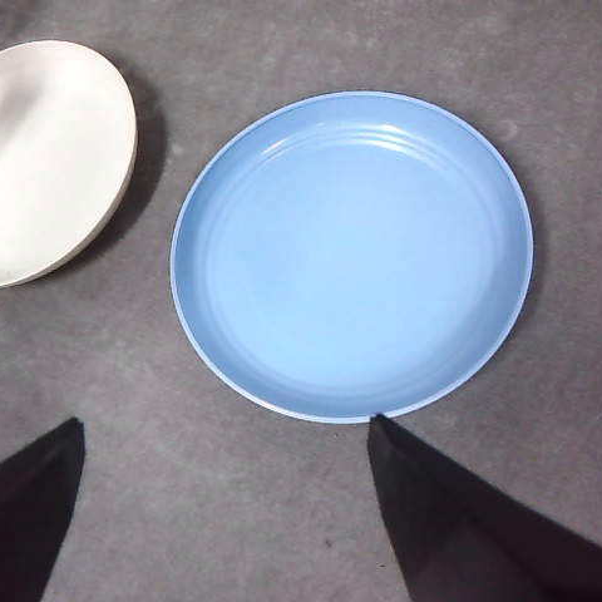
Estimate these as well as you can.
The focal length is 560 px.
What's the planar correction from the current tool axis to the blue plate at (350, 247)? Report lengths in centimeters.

7 cm to the right, then 2 cm down

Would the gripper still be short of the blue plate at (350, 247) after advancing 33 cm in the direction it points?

nope

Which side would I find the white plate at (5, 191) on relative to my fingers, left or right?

left

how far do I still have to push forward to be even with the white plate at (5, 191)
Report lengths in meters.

about 0.32 m

